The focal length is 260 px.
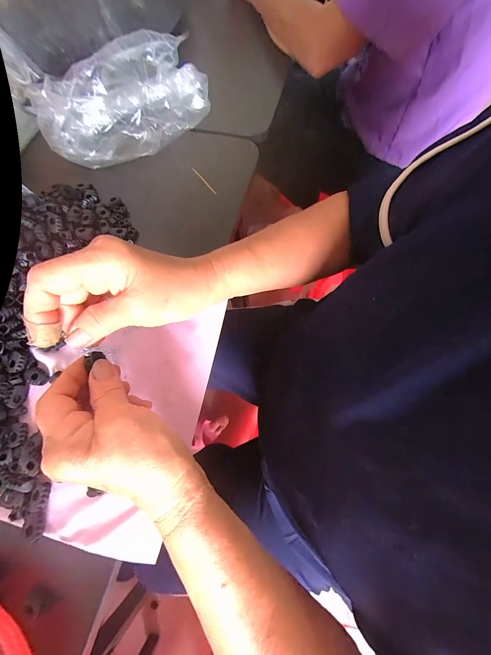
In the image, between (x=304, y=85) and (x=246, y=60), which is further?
(x=246, y=60)

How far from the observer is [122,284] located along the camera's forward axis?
181 millimetres

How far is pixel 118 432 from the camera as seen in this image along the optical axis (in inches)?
6.66

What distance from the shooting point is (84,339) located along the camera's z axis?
0.200 m

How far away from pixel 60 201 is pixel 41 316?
0.801 ft

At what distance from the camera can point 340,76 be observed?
18.26 inches

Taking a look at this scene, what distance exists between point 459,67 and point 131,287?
1.878ft

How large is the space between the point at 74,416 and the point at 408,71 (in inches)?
27.80

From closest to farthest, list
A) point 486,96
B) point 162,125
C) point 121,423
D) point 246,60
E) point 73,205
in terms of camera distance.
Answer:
1. point 121,423
2. point 73,205
3. point 162,125
4. point 486,96
5. point 246,60

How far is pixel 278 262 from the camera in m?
0.262

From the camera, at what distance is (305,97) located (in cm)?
51.7

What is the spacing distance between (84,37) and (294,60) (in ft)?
1.045

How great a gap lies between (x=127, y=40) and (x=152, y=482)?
1.713 ft

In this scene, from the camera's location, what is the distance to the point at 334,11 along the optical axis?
0.359 meters

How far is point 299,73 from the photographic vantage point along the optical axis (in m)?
0.459

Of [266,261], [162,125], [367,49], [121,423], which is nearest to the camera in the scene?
[121,423]

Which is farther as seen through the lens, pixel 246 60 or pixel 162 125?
pixel 246 60

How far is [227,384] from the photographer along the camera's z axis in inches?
19.22

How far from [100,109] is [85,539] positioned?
0.465m

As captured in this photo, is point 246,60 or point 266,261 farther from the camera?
point 246,60

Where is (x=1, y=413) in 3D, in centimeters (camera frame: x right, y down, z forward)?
(-23.1, 8.2, 25.0)

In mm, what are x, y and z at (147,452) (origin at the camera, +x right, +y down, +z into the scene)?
(-64, 82, 174)

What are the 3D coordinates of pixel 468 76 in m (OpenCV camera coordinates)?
(0.345, -0.389, 0.409)
